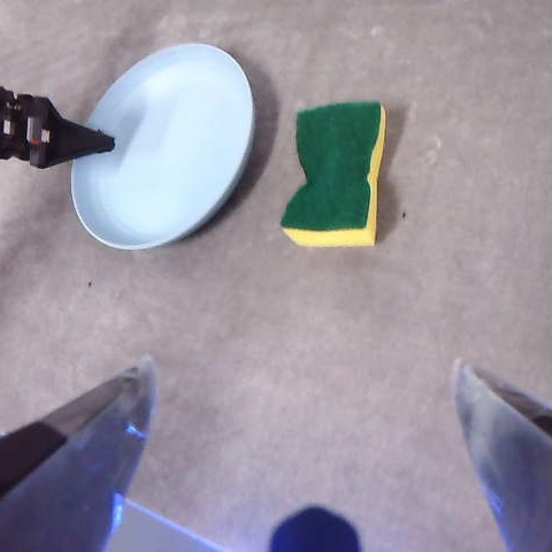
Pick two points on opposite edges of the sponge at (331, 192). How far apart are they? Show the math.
Physical span ≈ 10.5 cm
Endpoints: (327, 246), (340, 103)
Span in the image = sqrt((340 - 327)^2 + (246 - 103)^2) = 144 px
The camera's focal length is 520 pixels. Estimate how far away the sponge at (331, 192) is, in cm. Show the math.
Distance from the camera = focal length * physical span / span in the image = 520 * 10.5 / 144 = 37.9 cm
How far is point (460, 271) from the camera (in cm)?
34.0
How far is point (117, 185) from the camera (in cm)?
49.4
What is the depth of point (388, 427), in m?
0.332
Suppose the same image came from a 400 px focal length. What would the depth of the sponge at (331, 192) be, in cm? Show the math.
Distance from the camera = focal length * physical span / span in the image = 400 * 10.5 / 144 = 29.2 cm
